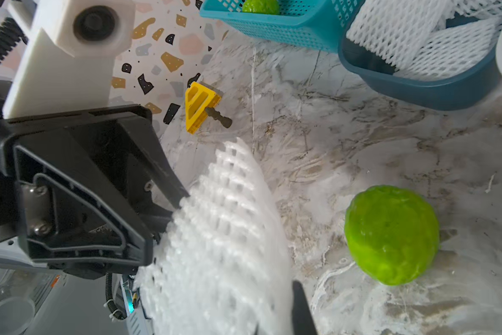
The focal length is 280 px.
the fruit at (391, 222) physical width = 7.1 centimetres
the fruit at (391, 222) distance to camera = 21.2 centimetres
